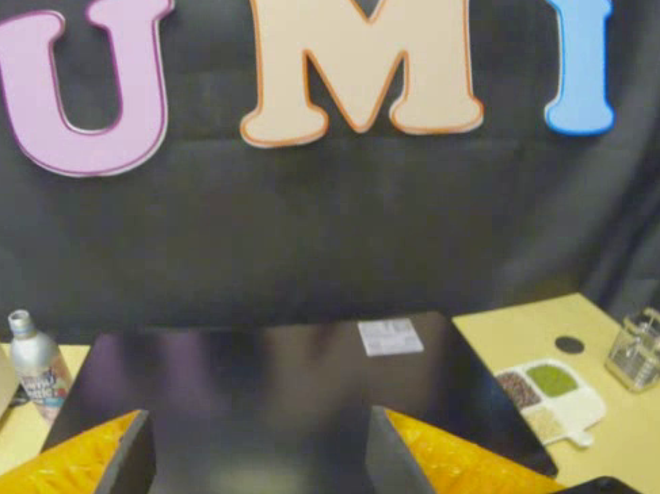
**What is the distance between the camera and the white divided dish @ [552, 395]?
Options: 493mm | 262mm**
493mm

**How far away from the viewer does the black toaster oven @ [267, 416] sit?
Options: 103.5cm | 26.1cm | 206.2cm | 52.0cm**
26.1cm

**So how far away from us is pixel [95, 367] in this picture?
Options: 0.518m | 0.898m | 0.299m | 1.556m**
0.299m

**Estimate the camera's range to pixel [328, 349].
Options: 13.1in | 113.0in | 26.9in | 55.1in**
13.1in

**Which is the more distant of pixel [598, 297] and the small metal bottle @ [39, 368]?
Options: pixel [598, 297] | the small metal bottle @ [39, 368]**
pixel [598, 297]

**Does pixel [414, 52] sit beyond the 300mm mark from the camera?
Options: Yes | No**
Yes

